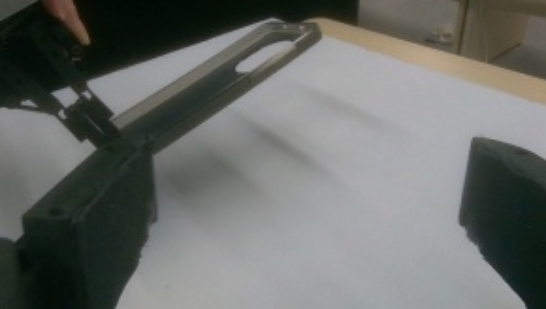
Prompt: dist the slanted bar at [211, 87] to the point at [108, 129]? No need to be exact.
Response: Just about 8 centimeters.

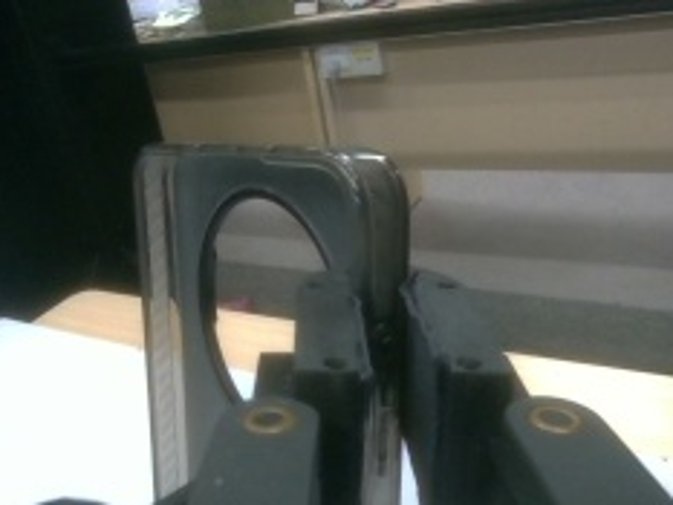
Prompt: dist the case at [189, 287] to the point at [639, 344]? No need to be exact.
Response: Just about 157 centimeters.

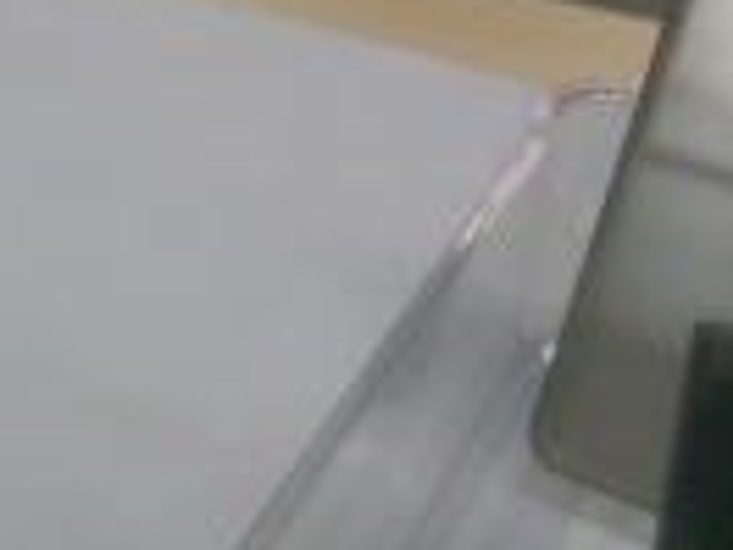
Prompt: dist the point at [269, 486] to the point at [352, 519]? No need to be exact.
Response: Just about 2 centimeters.

